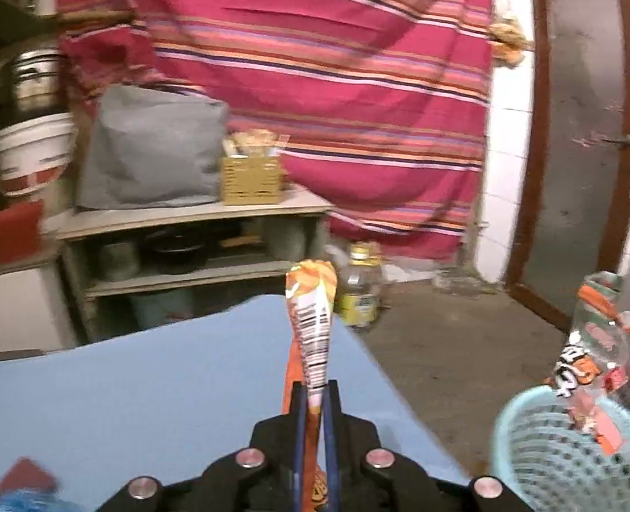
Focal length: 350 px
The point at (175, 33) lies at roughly 99.3 cm from the camera.
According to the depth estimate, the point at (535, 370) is 113.3 cm from the camera.
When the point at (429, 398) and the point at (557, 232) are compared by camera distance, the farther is the point at (557, 232).
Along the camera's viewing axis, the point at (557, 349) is 125.9 cm out.
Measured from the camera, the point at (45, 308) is 70.6 cm away.
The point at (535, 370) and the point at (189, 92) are 166.4 cm apart.
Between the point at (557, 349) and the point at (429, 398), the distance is 76.3 cm.
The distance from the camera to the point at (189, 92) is 108.3 cm.
